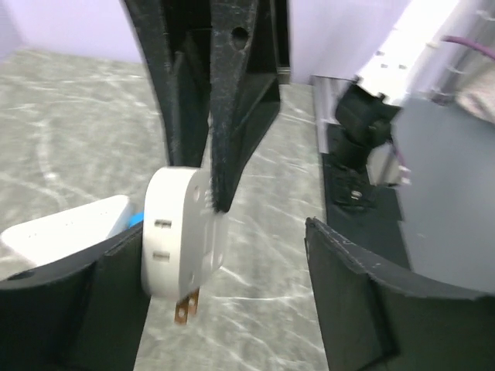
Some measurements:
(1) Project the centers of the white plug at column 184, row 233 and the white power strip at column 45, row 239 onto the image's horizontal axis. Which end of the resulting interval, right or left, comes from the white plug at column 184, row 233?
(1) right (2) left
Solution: (1)
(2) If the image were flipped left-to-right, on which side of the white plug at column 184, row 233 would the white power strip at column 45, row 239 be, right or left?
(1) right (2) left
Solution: (1)
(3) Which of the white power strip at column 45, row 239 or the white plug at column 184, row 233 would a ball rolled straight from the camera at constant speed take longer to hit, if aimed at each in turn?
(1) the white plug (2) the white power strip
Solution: (2)
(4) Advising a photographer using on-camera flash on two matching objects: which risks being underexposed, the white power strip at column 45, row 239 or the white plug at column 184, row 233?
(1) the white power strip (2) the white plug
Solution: (1)
